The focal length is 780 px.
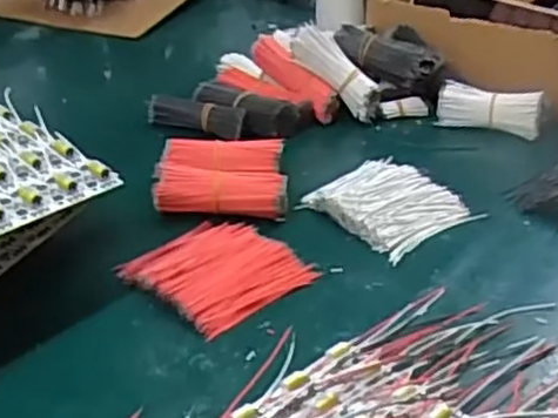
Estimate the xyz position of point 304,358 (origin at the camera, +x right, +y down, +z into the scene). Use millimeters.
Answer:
(14, 83, 428)

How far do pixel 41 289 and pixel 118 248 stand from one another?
6.2 centimetres

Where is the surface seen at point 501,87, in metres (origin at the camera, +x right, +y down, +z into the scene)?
(0.192, -0.105, 0.668)

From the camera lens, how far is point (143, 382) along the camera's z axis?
41.2 centimetres

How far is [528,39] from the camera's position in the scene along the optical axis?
667 millimetres

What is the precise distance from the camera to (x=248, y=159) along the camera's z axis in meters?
0.583

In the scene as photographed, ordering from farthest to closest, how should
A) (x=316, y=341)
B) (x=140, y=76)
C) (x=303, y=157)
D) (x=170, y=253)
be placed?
1. (x=140, y=76)
2. (x=303, y=157)
3. (x=170, y=253)
4. (x=316, y=341)

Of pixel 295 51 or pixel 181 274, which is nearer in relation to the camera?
pixel 181 274

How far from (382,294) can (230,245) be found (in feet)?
0.337

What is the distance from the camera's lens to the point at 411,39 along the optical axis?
0.698 metres

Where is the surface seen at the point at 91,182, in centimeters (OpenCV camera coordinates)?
(-10.8, -1.5, 45.1)

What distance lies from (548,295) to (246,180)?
0.712 ft

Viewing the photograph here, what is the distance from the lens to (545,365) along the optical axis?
41.7 cm

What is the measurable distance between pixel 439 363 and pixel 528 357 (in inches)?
2.01

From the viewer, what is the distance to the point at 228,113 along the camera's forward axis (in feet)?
2.187

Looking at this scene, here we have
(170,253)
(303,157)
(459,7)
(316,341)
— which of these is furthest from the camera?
(459,7)

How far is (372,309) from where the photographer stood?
46.8 cm

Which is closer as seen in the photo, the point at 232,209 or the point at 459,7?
the point at 232,209

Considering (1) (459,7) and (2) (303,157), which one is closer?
(2) (303,157)

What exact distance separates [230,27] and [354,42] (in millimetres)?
322

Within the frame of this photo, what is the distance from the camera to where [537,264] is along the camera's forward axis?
50.9 centimetres

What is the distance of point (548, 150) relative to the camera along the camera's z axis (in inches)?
25.01

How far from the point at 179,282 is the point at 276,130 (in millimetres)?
235
